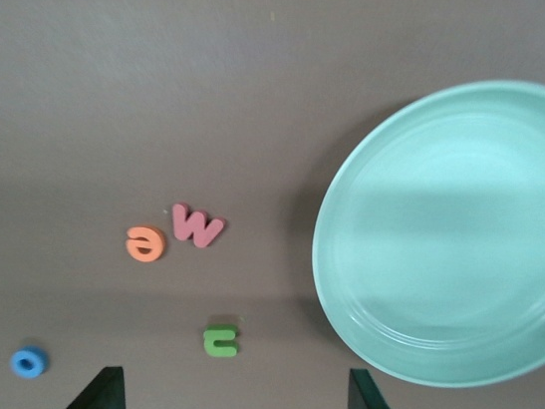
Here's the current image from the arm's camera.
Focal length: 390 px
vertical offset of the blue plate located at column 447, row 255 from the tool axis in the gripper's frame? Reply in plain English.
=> For the arm to point straight at the blue plate located at column 447, row 255, its up/down shift in the end effector's frame is 3.6 centimeters up.
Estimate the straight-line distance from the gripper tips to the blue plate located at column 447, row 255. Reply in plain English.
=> From the fingertips, the distance to the blue plate comes to 17.6 centimeters.
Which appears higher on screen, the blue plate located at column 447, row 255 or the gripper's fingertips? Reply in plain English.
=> The blue plate located at column 447, row 255 is higher in the camera image.
